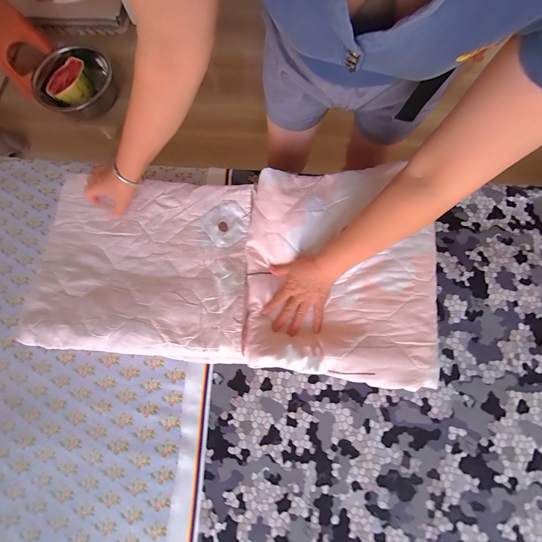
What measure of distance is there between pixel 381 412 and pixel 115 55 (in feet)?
6.208

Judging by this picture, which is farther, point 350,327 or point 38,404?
point 38,404

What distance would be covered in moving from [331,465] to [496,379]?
0.355m

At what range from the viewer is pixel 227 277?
435 millimetres

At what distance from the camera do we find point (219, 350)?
1.315 feet

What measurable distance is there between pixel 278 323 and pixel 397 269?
0.728ft

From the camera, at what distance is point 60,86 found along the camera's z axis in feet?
4.029

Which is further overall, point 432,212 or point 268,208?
point 268,208

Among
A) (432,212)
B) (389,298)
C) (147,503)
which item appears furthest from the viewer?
(147,503)

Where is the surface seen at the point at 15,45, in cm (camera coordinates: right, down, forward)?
(-150.8, -133.1, 138.2)

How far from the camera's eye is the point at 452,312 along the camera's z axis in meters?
0.474

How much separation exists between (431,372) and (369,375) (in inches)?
3.76

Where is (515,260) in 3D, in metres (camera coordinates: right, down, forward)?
(0.515, -0.021, 0.493)

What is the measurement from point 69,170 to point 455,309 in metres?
0.925

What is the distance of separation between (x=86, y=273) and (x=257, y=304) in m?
0.336

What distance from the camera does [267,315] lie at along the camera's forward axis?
443mm

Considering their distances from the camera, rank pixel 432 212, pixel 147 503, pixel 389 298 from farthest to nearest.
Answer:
1. pixel 147 503
2. pixel 389 298
3. pixel 432 212

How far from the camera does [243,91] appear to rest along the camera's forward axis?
159.7cm

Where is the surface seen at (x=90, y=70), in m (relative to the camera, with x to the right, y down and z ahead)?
(-0.958, -1.066, 1.247)

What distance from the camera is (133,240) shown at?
1.553ft

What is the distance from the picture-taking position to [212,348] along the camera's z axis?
40.3cm

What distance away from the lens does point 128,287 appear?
0.443 meters
